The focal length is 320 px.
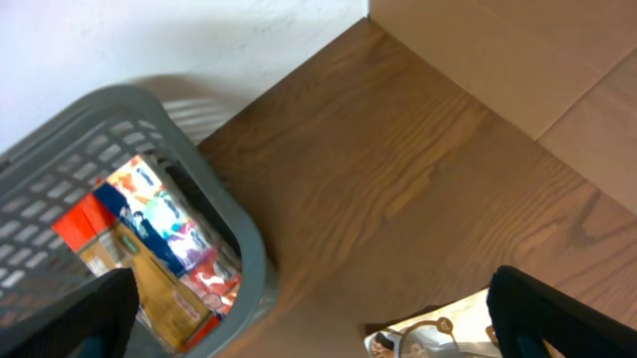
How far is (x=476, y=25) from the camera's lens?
0.483 m

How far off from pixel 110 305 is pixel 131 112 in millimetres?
324

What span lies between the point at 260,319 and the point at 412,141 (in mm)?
394

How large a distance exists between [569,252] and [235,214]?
49.8 cm

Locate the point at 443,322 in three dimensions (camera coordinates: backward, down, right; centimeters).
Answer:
(-46.4, 21.0, 18.5)

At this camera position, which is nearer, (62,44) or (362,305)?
(62,44)

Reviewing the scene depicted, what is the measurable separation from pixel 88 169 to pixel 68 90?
101 millimetres

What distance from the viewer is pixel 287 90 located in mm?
651

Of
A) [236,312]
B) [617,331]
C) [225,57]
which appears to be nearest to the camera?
[617,331]

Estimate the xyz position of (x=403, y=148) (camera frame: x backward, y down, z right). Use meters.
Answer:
(-0.573, -0.051, 0.156)

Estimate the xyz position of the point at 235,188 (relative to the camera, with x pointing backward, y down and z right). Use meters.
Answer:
(-0.592, 0.020, -0.147)

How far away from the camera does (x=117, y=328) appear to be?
8.9cm

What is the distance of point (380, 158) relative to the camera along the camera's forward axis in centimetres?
57.3

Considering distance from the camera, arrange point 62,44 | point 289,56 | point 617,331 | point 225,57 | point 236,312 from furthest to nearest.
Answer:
point 289,56, point 225,57, point 62,44, point 236,312, point 617,331

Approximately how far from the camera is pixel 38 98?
38.9 cm

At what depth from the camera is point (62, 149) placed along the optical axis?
0.382m

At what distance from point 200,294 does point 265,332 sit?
151mm

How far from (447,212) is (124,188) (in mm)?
468

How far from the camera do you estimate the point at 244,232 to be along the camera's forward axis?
27.0 cm

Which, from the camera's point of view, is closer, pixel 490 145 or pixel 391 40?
pixel 490 145

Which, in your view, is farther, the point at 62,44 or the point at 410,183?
the point at 410,183

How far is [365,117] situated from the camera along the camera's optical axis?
60.5 cm

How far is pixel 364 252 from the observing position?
520 millimetres
